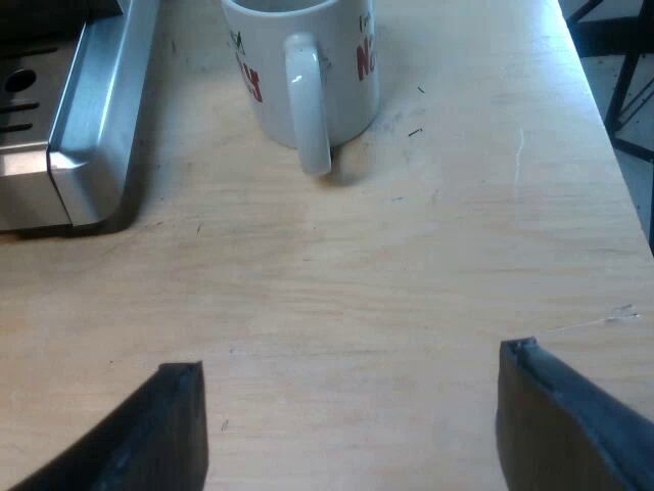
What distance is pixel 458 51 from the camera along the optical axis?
41.3 centimetres

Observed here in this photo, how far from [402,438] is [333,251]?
107 millimetres

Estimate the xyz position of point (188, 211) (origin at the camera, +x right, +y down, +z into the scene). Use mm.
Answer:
(-86, -26, 364)

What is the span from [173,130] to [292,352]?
0.181m

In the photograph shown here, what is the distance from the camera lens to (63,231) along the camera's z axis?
1.199 feet

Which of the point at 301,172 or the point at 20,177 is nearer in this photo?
the point at 20,177

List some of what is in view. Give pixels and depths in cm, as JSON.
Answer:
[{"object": "mug", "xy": [307, 71], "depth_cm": 30.5}]

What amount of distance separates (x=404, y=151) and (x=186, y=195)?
13.2 centimetres

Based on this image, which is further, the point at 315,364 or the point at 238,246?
the point at 238,246

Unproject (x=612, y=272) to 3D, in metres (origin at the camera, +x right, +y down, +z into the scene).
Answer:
(0.136, 0.008, 0.310)

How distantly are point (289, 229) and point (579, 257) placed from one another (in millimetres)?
153

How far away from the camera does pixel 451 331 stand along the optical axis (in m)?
0.302

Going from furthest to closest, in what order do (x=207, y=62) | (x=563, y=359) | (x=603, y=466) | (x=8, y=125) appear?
(x=207, y=62) → (x=8, y=125) → (x=563, y=359) → (x=603, y=466)

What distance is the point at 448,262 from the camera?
1.063ft

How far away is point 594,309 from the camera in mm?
300

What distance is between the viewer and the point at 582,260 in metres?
0.315

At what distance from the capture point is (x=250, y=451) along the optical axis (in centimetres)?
28.1

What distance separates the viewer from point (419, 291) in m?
0.317
